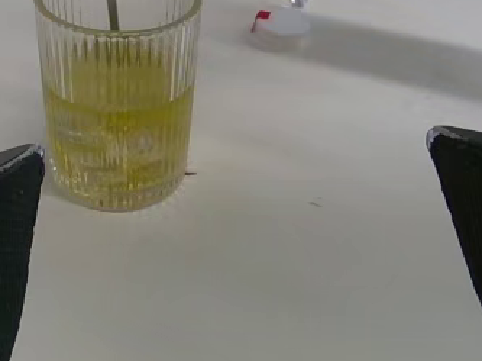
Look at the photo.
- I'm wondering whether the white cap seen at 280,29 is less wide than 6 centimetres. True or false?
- True.
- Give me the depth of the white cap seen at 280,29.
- 393 millimetres.
